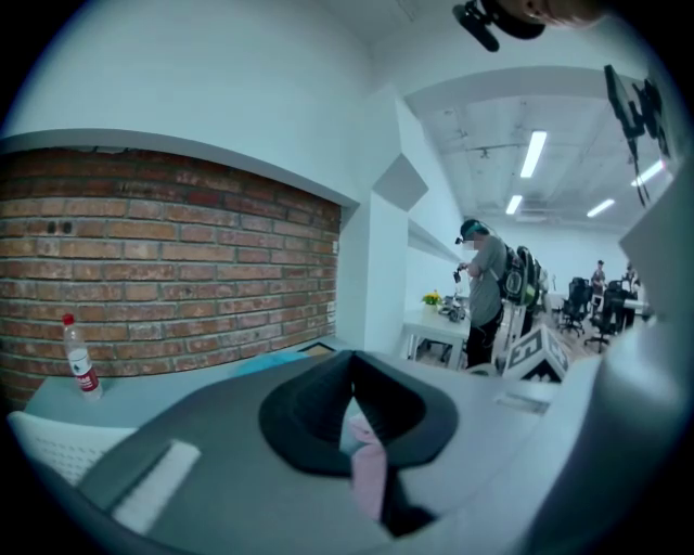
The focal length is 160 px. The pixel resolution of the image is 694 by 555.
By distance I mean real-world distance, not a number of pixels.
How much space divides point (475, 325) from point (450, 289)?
9.089 feet

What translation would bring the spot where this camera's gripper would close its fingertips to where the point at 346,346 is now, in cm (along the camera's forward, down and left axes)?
(59.5, 28.9, 2.1)

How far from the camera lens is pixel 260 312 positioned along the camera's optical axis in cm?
56.5

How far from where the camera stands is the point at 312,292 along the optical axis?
2.440ft

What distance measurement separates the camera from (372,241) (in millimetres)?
738

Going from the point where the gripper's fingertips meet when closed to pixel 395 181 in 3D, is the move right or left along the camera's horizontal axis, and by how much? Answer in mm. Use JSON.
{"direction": "right", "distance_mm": 217}

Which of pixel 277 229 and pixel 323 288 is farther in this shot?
pixel 323 288

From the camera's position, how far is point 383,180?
69.7 cm

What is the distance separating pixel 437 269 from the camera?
240.0 centimetres

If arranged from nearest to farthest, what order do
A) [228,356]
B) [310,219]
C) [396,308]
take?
[228,356] < [310,219] < [396,308]

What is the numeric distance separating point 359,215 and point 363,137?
1.419 ft

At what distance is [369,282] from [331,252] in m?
0.25

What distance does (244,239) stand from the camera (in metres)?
0.51

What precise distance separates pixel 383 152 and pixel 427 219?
1.02 meters

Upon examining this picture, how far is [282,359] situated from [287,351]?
17.0cm

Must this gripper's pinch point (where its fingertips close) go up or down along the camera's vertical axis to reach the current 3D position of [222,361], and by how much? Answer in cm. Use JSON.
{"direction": "down", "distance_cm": 26.7}

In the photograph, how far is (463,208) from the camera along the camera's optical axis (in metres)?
4.02

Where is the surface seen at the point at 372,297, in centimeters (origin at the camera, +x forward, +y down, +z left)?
(76.1, 12.4, -10.9)

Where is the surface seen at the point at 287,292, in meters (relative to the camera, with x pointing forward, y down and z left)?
(0.648, 0.086, 0.254)

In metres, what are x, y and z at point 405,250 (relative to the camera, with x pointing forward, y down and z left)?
(0.982, -0.128, -0.346)

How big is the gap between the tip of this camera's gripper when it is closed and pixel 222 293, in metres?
0.56

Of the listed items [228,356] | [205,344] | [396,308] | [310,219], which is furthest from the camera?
[396,308]

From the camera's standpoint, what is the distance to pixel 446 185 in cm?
243.3

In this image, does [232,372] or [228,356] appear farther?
[228,356]

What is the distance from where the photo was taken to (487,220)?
376.9 centimetres

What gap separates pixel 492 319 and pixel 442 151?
2575 mm

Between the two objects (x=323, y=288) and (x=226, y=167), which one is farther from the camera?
(x=323, y=288)
